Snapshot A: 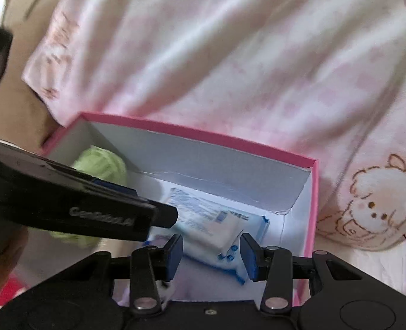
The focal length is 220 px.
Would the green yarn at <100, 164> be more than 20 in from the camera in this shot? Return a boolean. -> false
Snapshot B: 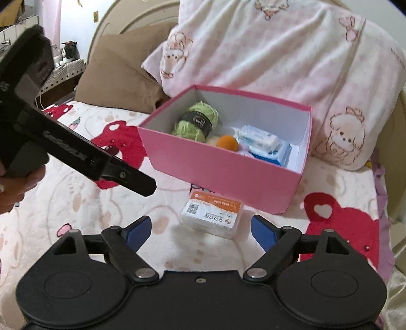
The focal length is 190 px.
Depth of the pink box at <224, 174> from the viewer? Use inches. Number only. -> 11.4
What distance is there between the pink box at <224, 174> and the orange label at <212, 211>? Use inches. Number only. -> 2.3
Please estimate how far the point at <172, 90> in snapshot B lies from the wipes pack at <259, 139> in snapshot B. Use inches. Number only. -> 11.2
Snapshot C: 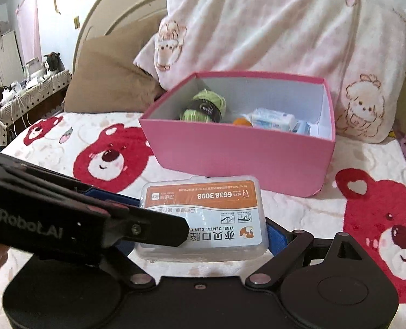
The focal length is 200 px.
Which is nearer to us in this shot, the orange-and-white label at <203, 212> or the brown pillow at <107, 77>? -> orange-and-white label
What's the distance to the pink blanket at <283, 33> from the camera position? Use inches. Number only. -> 12.9
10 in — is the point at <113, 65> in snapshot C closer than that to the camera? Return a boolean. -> false
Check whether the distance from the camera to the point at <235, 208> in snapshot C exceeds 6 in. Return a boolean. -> false
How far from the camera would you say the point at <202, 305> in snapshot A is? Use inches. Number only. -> 2.1
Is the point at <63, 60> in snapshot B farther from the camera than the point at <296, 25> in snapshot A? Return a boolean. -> true
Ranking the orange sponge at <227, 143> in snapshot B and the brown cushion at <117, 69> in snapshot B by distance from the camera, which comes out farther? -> brown cushion
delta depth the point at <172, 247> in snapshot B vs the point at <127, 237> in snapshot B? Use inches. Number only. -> 6.8
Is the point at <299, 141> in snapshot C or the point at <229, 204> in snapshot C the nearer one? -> point at <229, 204> in snapshot C
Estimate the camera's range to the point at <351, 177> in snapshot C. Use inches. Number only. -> 10.4
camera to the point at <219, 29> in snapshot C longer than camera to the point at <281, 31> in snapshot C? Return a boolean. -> true
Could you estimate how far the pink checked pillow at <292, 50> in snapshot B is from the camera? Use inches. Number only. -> 12.0
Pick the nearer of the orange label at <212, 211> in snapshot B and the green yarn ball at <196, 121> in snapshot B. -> orange label
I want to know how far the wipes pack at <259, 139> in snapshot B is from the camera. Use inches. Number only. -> 14.4
